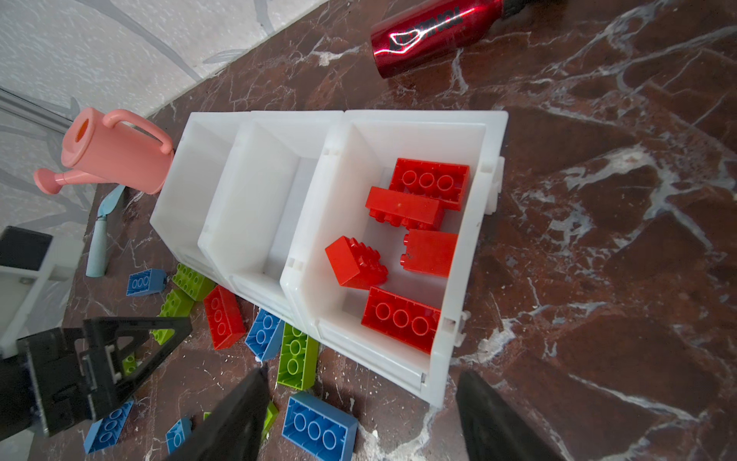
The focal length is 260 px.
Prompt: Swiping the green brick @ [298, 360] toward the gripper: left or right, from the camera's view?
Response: right

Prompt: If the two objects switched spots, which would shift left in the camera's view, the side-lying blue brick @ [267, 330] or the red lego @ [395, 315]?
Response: the red lego

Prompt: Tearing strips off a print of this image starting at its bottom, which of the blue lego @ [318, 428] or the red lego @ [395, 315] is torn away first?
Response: the blue lego

